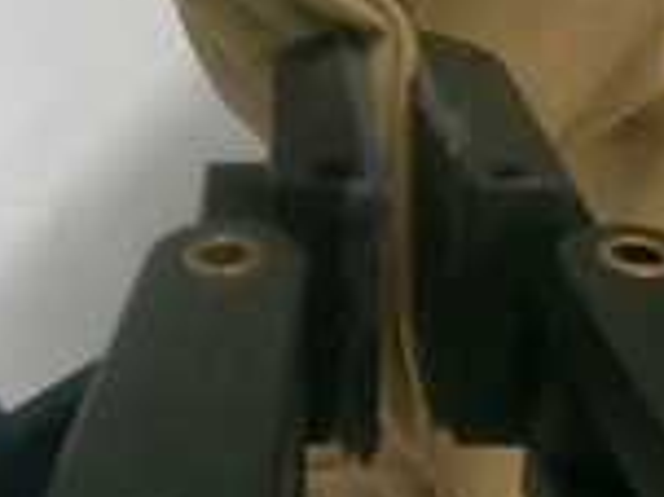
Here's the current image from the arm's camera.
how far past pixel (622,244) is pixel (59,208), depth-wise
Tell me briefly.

11.4 cm, approximately.

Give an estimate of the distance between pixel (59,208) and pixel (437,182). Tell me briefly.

Best guess: 12.1 cm.

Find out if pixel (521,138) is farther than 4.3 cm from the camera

Yes.

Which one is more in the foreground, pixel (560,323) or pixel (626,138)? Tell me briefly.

Should be pixel (560,323).

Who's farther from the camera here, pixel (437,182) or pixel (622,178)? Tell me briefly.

Probably pixel (622,178).

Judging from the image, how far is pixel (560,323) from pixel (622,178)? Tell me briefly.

~14.9 cm

